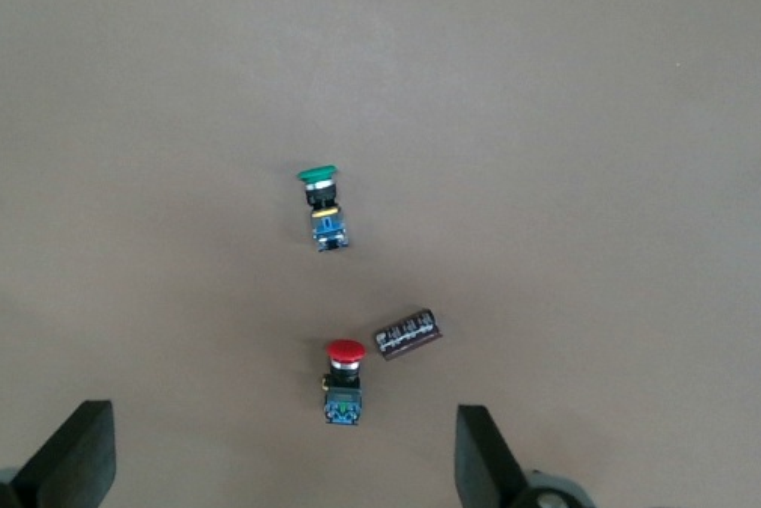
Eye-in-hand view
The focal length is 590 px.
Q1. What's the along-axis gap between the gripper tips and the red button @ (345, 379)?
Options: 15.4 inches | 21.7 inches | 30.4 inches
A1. 15.4 inches

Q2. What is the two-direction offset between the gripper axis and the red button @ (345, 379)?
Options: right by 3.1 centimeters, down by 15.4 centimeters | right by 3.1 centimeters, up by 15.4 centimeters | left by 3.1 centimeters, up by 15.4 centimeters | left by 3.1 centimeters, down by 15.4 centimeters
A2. right by 3.1 centimeters, down by 15.4 centimeters

